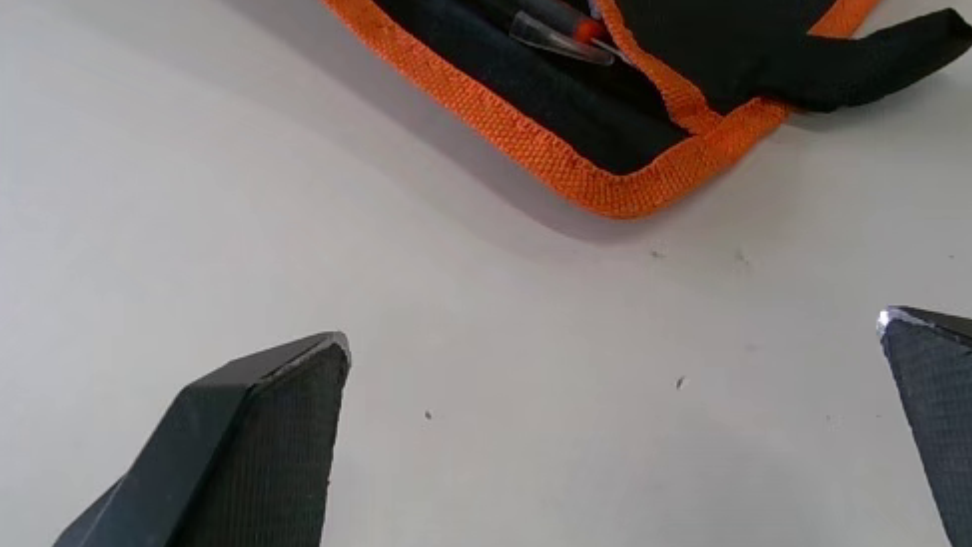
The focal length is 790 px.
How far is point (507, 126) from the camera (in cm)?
16.6
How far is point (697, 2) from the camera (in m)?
0.20
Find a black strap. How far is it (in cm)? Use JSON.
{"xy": [813, 72], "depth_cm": 18.7}
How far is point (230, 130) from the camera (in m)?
0.18
